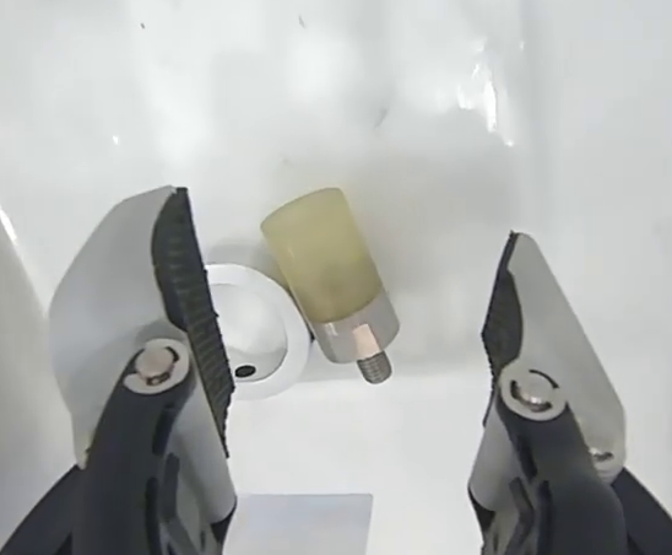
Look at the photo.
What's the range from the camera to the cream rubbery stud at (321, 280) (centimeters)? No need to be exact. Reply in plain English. 17 cm, roughly.
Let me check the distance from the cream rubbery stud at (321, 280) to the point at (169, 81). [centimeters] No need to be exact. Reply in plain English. About 7 cm, straight-line.
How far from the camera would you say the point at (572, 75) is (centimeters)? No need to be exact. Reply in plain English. About 15 cm.
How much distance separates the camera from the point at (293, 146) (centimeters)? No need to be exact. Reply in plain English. Somewhere near 17 cm.
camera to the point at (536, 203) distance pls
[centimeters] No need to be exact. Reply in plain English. It's 17 cm away.
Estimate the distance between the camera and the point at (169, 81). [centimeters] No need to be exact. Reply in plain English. Roughly 16 cm from the viewpoint.
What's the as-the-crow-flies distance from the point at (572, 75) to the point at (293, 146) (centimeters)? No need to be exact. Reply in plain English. That's roughly 8 cm.
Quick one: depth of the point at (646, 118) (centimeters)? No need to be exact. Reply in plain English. About 15 cm.
